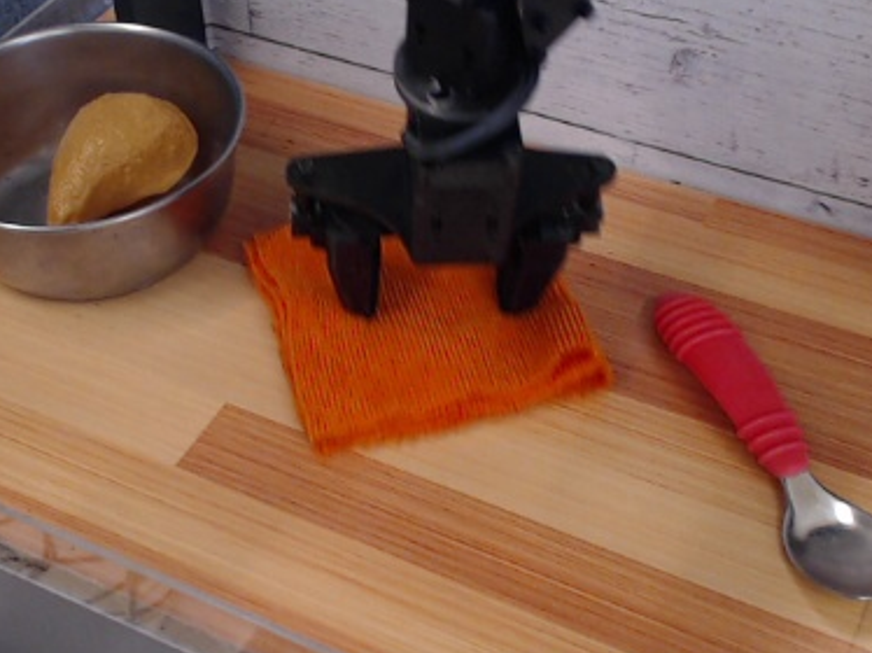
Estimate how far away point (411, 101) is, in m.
0.40
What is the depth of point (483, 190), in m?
0.40
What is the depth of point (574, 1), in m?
0.39
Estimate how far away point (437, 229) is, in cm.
40.9
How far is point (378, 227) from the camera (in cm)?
45.3
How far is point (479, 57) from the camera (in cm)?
38.3
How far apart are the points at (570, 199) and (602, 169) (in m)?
0.02
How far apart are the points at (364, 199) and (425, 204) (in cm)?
3.9
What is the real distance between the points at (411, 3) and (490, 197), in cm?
5.7
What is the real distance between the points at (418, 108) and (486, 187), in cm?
2.9
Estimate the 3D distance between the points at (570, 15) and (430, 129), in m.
0.05
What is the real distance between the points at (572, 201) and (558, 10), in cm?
7.1
